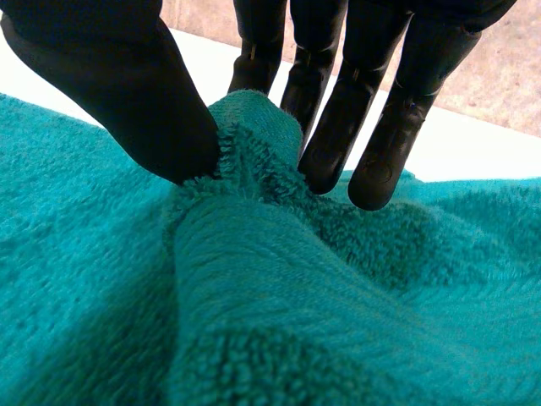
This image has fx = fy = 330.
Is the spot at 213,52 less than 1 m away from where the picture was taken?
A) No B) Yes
B
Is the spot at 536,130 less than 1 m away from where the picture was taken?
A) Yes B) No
A
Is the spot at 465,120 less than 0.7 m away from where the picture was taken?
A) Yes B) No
A
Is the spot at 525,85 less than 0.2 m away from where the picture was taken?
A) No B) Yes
A
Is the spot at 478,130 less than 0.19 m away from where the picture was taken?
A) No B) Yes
A
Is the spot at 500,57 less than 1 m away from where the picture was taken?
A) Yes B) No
A
